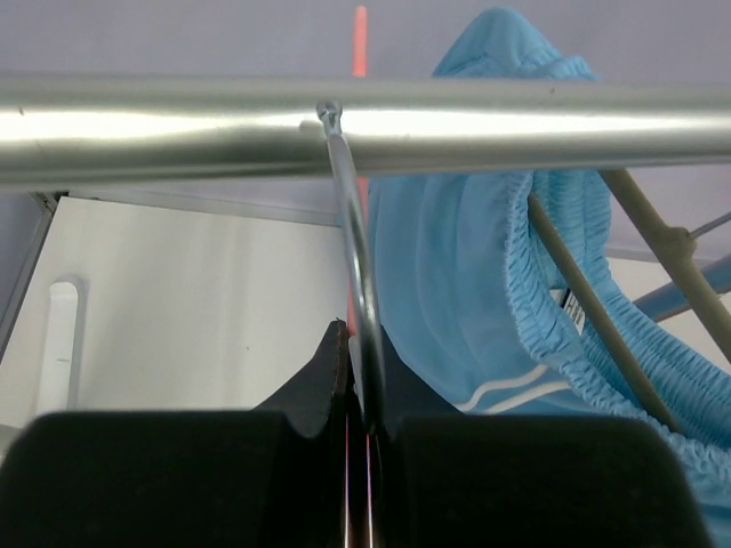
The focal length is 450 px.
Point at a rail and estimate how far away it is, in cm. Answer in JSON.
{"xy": [173, 127], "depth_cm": 7.7}
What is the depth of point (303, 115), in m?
0.082
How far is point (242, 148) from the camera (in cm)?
8.1
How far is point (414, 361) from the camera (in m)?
0.449
